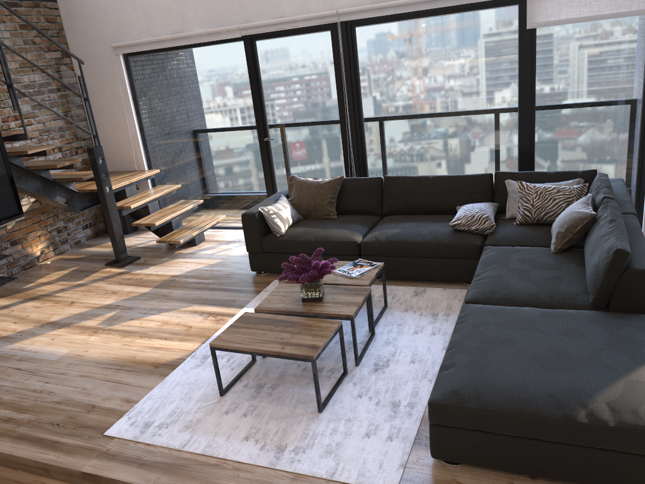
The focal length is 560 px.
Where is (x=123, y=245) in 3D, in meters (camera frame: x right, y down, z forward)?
(-2.05, -0.05, 5.74)

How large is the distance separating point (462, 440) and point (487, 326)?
0.70 m

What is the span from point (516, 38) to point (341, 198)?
203cm

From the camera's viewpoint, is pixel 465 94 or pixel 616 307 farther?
pixel 465 94

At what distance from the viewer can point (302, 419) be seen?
296cm

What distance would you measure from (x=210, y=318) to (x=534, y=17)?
11.6ft

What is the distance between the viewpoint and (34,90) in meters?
4.87

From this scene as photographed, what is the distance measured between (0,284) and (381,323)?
10.1 ft

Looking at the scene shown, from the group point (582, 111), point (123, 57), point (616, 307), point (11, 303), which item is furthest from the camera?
point (123, 57)

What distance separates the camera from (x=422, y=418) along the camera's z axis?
2855 mm

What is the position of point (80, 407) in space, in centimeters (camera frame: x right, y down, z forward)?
(-144, 93, 332)

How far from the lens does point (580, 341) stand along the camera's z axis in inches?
105

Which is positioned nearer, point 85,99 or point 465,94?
point 465,94

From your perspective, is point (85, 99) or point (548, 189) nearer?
point (548, 189)

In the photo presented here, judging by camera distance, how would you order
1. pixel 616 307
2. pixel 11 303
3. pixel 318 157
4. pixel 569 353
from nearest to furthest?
pixel 569 353
pixel 616 307
pixel 11 303
pixel 318 157

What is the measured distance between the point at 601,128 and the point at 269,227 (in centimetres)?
295

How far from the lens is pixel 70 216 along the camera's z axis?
21.2 feet

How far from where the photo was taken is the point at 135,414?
318cm

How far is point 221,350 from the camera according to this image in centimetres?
312

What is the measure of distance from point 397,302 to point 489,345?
1.44 m

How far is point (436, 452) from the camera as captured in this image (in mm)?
2498

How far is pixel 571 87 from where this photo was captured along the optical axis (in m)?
4.71

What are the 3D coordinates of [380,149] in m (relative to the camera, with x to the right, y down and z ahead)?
(0.57, -1.00, 5.53)
